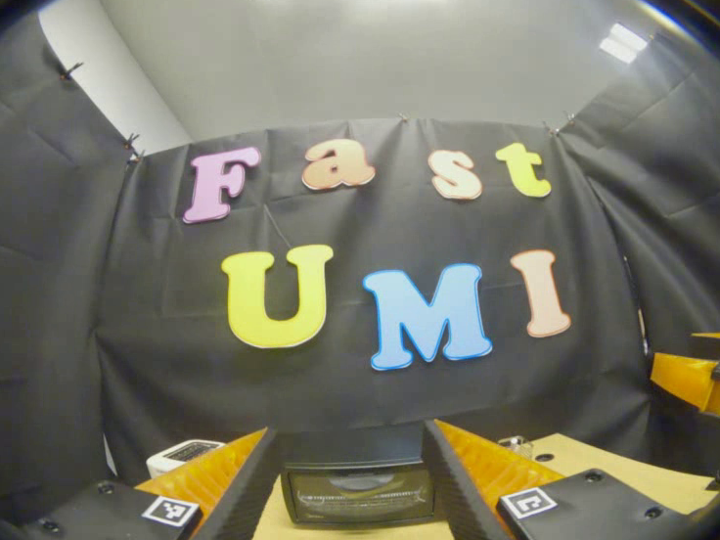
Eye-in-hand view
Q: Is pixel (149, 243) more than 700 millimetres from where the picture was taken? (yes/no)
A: yes
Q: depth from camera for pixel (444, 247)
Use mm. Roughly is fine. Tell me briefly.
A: Looks like 1012 millimetres.
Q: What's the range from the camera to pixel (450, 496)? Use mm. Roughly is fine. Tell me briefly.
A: Estimated at 83 millimetres.
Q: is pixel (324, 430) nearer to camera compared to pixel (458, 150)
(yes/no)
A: yes
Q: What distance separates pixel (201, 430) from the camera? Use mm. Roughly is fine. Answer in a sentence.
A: I'd estimate 756 millimetres.
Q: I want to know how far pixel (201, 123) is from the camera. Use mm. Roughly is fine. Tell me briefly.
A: Somewhere near 2352 millimetres.
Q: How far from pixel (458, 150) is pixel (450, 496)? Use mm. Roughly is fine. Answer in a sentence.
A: My estimate is 1363 millimetres.
